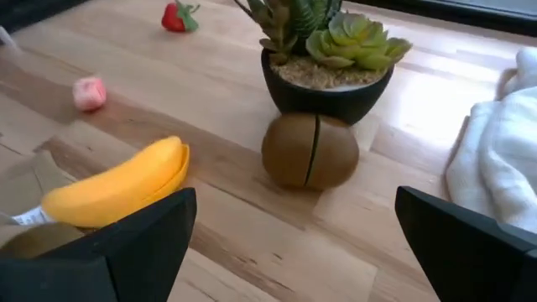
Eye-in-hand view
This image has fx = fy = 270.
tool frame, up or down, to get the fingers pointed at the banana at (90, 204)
Down
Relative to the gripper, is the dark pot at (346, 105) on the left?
No
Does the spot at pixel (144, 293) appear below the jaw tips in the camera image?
Yes
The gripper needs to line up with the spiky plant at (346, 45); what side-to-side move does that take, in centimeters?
Right by 3.7 centimeters
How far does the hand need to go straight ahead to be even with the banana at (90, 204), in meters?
About 0.046 meters
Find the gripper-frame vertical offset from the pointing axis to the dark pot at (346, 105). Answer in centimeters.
Up by 2.0 centimeters
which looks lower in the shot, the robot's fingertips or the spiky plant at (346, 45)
The robot's fingertips
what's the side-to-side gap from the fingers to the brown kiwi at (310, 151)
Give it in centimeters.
Right by 1.2 centimeters
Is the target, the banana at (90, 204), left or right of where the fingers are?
Left
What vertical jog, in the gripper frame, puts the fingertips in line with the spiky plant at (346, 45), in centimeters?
Up by 5.8 centimeters
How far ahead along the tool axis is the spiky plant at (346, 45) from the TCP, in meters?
About 0.101 meters
